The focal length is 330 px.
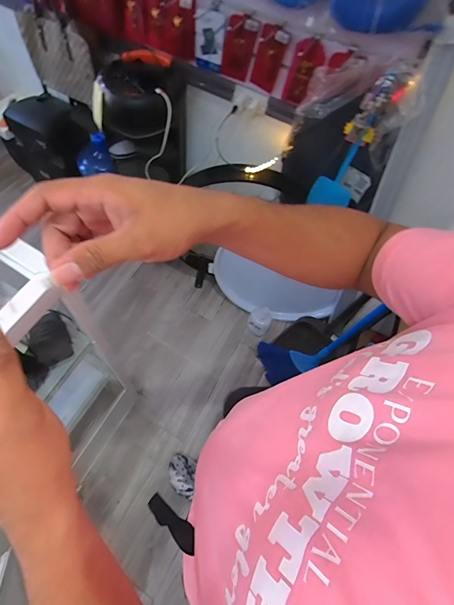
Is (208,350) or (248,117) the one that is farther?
(208,350)

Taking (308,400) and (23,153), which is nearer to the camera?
(308,400)

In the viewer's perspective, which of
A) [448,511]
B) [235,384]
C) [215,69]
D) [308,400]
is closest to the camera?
[448,511]

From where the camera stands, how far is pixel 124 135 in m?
0.94

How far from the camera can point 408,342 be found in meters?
0.28

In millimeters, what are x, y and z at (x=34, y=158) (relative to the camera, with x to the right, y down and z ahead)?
(-934, -698, 1442)

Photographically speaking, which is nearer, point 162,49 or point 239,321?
point 162,49

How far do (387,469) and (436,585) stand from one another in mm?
51

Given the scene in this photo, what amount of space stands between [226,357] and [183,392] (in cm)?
23.5

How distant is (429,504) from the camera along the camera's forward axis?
19.0 centimetres

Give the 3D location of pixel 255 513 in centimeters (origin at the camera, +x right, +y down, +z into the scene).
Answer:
(1.9, 15.7, 27.5)

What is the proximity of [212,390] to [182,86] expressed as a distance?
3.750 ft

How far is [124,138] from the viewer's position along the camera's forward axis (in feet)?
3.14

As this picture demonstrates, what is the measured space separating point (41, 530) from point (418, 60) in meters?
1.04

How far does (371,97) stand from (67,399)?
3.764ft

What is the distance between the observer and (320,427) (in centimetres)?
27.9

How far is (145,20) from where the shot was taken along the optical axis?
0.87m

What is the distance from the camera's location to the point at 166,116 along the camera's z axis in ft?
2.84

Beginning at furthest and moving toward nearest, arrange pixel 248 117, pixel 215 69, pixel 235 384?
pixel 235 384 > pixel 248 117 > pixel 215 69

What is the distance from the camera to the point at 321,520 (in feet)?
0.74

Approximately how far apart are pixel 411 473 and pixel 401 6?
78.0 cm

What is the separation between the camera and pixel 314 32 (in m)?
0.74

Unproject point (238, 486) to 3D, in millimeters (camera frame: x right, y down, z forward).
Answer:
(8, 163, 323)
